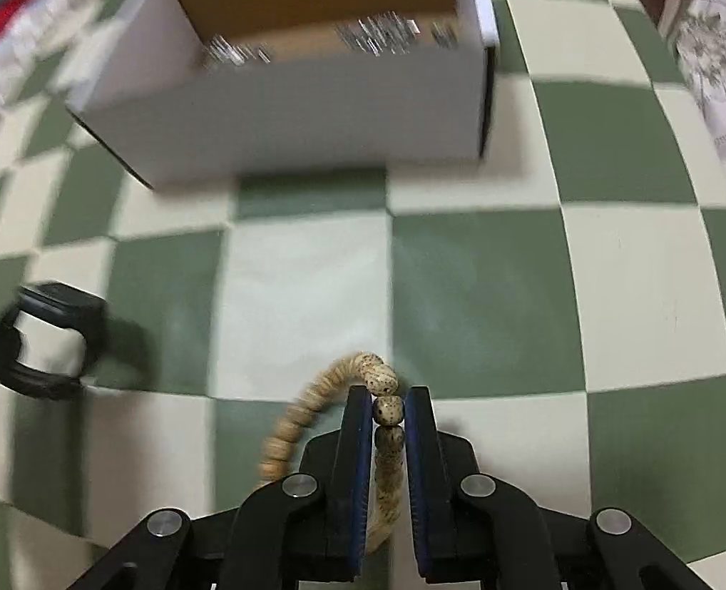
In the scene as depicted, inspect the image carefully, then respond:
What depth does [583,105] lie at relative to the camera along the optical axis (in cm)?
19.0

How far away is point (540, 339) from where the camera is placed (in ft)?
0.53

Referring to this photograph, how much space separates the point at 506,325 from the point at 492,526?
11.1 cm

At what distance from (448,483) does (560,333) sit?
10.6cm

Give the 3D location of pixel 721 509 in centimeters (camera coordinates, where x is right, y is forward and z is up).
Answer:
(14.9, 12.2, -9.2)

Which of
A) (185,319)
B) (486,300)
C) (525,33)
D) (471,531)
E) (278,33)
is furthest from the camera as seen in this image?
(278,33)

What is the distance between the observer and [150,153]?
0.19m

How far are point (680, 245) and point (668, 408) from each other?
0.243 ft

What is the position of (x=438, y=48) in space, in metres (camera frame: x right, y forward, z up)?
(0.024, 0.127, 0.081)

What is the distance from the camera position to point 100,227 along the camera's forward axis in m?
0.22

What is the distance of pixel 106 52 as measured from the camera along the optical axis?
165 mm

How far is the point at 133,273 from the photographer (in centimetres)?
20.3

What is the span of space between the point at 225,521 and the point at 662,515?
0.530 ft

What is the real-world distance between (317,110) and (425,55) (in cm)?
5.0

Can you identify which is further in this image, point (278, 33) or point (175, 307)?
point (278, 33)

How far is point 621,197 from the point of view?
0.563 feet

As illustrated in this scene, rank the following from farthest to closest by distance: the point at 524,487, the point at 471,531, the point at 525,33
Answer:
the point at 525,33 > the point at 524,487 > the point at 471,531

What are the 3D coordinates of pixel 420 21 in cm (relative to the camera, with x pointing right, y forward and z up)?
(3.2, 22.3, 16.2)

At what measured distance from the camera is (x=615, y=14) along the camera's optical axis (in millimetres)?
208

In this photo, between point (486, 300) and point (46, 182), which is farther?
point (46, 182)

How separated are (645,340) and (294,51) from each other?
0.24m

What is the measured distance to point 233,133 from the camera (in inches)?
6.92

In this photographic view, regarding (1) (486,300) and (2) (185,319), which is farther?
(2) (185,319)
